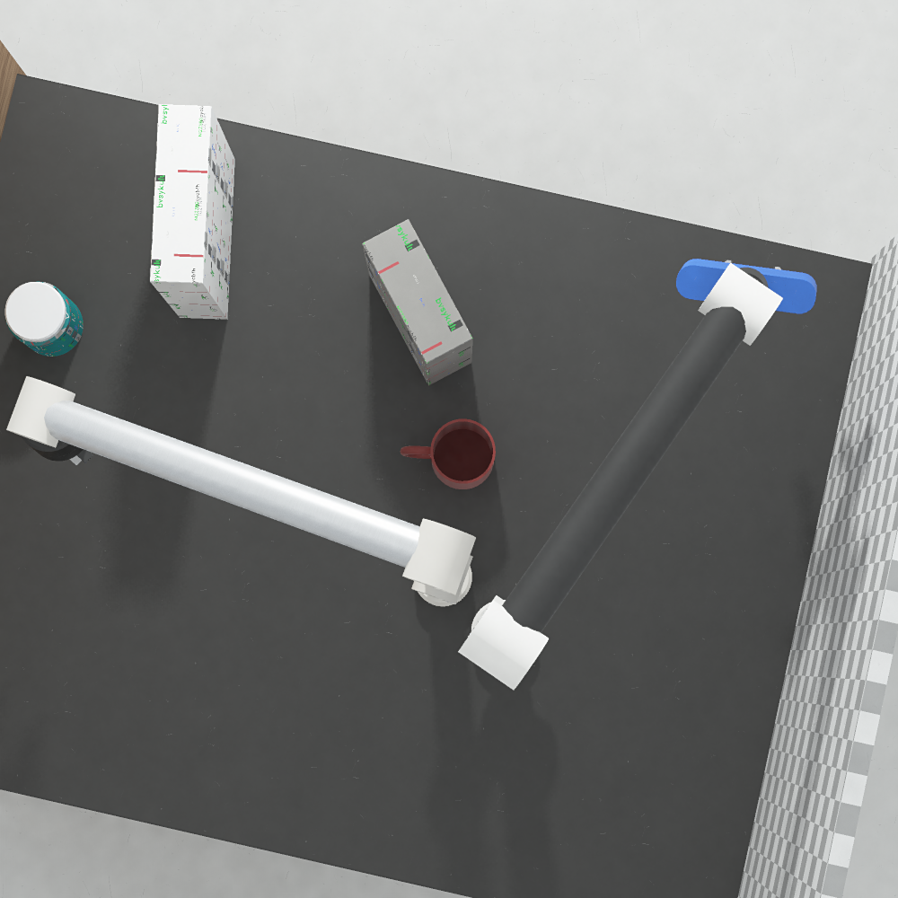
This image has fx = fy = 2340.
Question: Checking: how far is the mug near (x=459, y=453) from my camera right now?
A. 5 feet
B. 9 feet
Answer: B

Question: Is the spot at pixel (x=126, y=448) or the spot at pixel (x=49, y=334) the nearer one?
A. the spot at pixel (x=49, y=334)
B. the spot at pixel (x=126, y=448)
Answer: B

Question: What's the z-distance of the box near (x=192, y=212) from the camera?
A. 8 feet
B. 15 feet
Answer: A

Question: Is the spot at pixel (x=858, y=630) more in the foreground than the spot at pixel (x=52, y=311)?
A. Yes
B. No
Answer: A

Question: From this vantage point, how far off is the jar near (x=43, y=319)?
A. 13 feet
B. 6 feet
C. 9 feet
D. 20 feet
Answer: C

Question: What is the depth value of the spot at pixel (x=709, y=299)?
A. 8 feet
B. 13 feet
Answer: A

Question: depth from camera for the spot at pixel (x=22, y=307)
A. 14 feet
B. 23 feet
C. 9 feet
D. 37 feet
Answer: C

